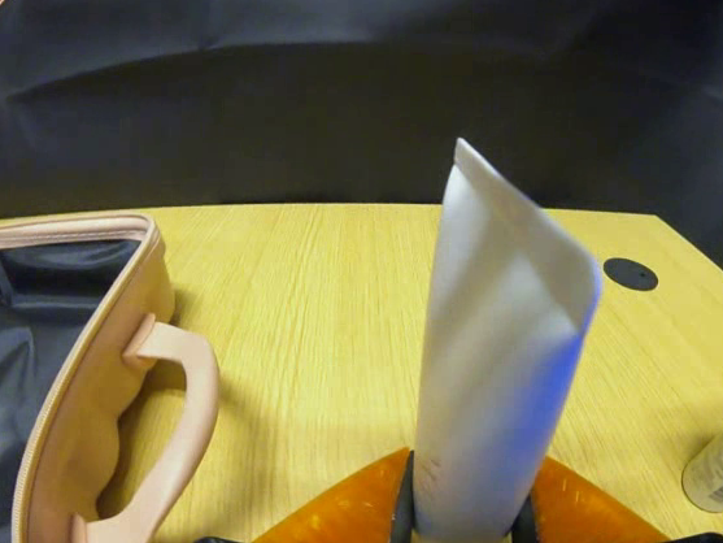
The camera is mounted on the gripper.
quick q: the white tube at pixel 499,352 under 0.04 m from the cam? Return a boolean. False
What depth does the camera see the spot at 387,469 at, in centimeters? I'd say 12.5 cm.
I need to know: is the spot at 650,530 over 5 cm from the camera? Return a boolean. True
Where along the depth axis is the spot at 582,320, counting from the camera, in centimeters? 5.6 cm, roughly.
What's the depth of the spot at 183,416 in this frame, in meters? The camera is 0.140 m from the spot at 183,416.
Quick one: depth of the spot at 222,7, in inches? Roughly 11.4 in from the viewpoint.
